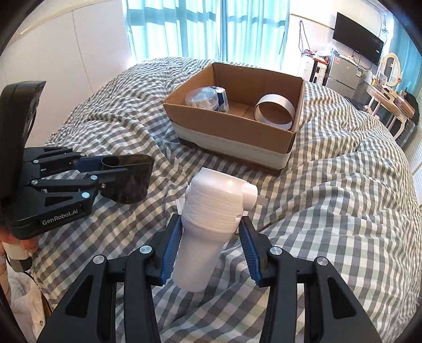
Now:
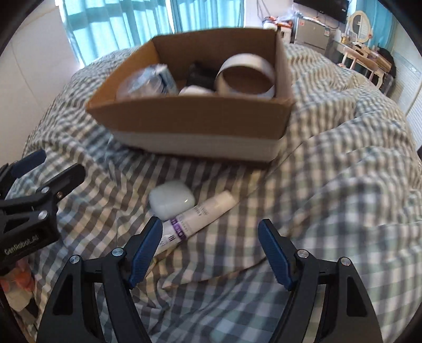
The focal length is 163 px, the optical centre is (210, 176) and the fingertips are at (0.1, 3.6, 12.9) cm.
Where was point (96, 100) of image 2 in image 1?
[170, 101]
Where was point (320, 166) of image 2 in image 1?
[312, 178]
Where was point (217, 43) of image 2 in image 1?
[259, 80]
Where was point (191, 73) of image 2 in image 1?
[238, 98]
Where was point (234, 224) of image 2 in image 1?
[249, 203]
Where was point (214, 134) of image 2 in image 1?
[248, 144]
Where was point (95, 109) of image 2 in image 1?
[168, 108]
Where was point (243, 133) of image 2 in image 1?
[265, 146]
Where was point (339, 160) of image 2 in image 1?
[326, 177]
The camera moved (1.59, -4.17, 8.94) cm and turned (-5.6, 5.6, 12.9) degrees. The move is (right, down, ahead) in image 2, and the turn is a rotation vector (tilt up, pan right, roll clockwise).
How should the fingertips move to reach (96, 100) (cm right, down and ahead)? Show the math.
In image 1: (170, 101)
Lens distortion: too large to triangulate
Depth ≈ 15.0 cm
Right of the camera ≈ -14.2 cm
Down from the camera ≈ -9.6 cm
From the fingertips = (right, down, depth) - fingertips = (-14.2, -9.6, 15.0) - (0.1, 3.6, 12.9) = (-14.3, -13.2, 2.1) cm
Between the fingers? no
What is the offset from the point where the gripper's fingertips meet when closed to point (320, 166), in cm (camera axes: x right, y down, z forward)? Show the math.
In image 1: (312, 178)
Lens distortion: large, but it has little effect on this depth
Corrected for the turn = (312, 178) rotated by (5.6, -5.6, -12.9) degrees = (288, 142)
Disparity in x = 288 - 320 = -32 px
Pixels from centre = 288 - 210 = 78 px
Depth = (focal length · move right - pixels from centre · move ahead) / disparity = (163 · 1.59 - 78 · 8.94) / (-32) = (259.17 - 697.32) / (-32) = -438.15 / (-32) = 13.7 cm
Right of the camera ≈ 11.1 cm
Down from the camera ≈ -1.1 cm
From the fingertips = (right, down, depth) - fingertips = (11.1, -1.1, 13.7) - (0.1, 3.6, 12.9) = (11.0, -4.7, 0.8) cm
Between the fingers? no
